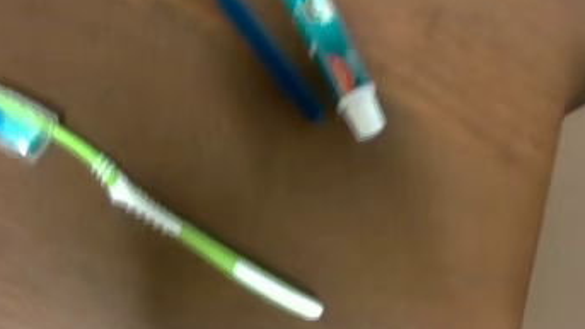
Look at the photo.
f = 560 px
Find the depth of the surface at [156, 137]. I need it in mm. Depth: 289 mm.
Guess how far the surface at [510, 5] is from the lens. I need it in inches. Roughly 14.6 in from the viewpoint.
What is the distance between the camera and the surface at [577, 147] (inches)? I'd say 12.8 in.
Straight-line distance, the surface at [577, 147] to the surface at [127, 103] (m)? approx 0.260 m
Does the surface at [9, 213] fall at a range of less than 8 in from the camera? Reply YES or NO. NO
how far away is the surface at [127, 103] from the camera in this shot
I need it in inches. It's 11.4 in away.
